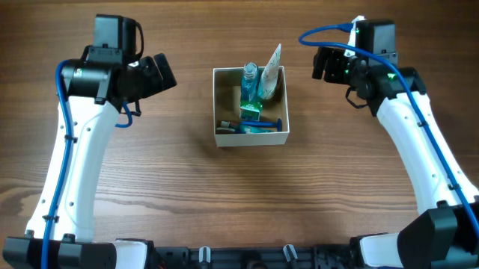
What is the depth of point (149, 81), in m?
0.627
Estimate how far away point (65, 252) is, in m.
0.377
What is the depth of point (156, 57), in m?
0.648
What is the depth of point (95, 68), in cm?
44.9
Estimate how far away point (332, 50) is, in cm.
68.2
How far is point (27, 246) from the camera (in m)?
0.379
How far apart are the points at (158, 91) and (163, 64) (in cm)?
5.7
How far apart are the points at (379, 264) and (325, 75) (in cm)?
37.3
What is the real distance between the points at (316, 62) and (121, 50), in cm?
38.9
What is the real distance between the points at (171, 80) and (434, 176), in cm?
46.1
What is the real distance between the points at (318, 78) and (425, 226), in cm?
38.8
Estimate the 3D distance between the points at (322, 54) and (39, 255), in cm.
59.0
